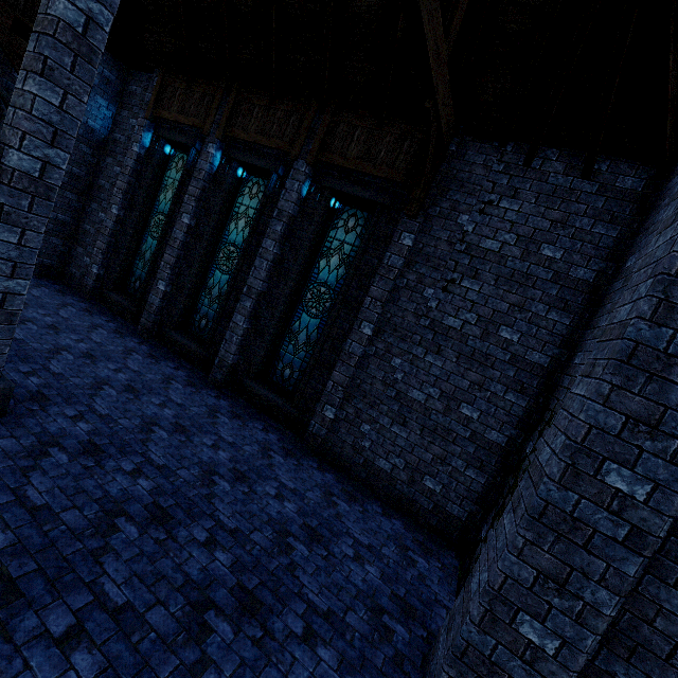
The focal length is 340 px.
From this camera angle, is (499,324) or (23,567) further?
(499,324)

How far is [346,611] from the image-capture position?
3.99 meters

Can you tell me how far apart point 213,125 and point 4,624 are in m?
10.1

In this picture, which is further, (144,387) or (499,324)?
(144,387)

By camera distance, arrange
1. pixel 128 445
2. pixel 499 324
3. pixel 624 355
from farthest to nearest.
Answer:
1. pixel 499 324
2. pixel 128 445
3. pixel 624 355

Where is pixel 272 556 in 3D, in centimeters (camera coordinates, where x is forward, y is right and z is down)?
(429, -84, 275)

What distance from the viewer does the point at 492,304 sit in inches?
241

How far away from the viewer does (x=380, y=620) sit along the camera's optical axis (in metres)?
4.07

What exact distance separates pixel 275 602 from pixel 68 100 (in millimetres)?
6098

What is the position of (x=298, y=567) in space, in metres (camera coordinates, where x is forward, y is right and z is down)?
(4.30, -0.52, 2.90)

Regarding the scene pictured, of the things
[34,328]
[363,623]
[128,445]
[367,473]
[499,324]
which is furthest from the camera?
[34,328]

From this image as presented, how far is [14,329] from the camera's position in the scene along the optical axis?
4.36 meters

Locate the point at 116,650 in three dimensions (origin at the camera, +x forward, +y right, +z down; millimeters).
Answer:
(2752, -1810, 2533)

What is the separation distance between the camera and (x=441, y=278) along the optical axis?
256 inches

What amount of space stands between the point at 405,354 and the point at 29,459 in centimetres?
582

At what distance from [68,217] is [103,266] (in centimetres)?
200

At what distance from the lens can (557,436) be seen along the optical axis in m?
3.15

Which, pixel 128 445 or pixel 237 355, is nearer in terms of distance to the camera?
pixel 128 445

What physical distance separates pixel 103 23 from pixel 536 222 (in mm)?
6641

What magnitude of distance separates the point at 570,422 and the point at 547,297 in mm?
3483

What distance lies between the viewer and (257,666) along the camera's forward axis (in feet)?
10.1

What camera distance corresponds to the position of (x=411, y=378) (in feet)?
21.7

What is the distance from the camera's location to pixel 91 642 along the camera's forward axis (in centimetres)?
274
